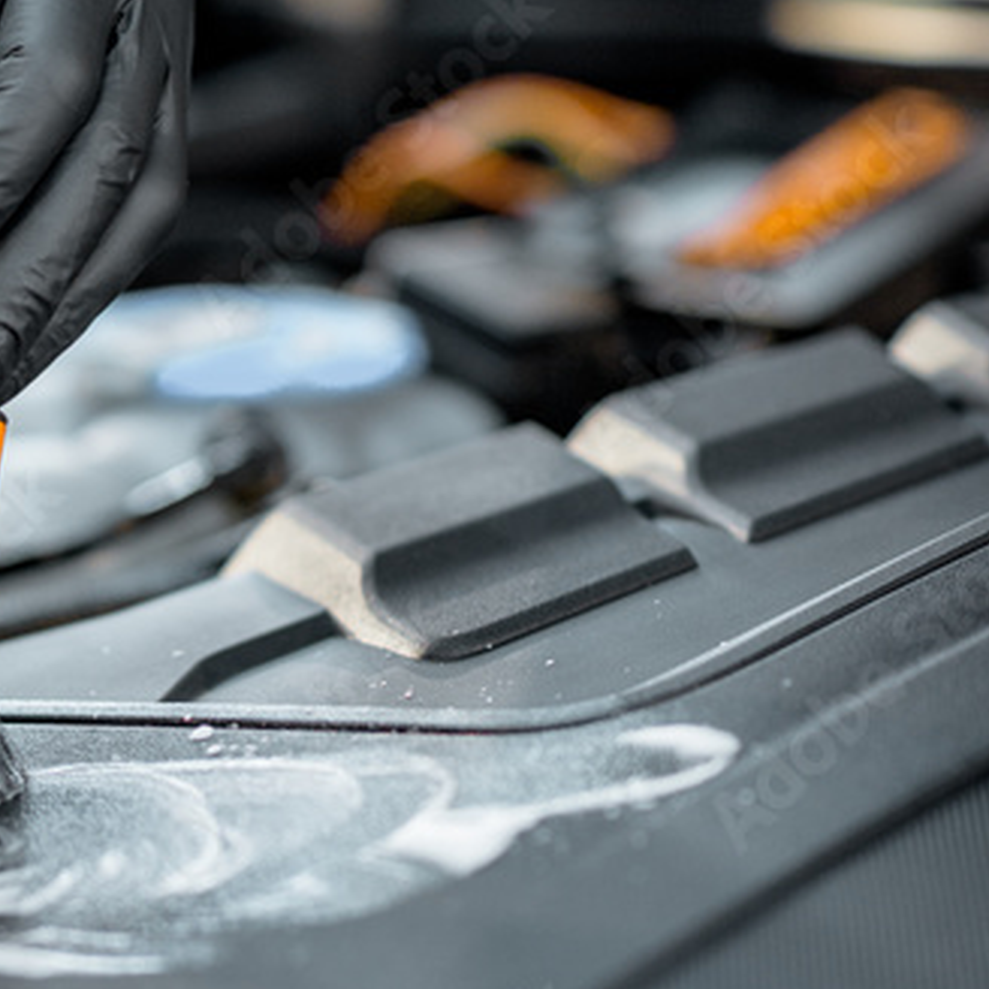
Checking the black nitrile glove against the blue cap, the one with less depth is the black nitrile glove.
The length of the blue cap is about 9 cm.
distance from the black nitrile glove at x=37, y=110 to the blue cap at x=266, y=342 is roughly 33 cm
